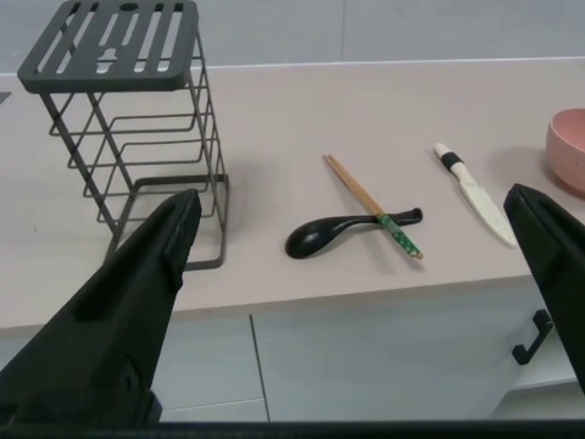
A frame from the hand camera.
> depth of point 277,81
0.779 meters
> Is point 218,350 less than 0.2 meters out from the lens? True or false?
False
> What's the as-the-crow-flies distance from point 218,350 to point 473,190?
0.360 meters
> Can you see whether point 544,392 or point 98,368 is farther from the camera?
Point 544,392
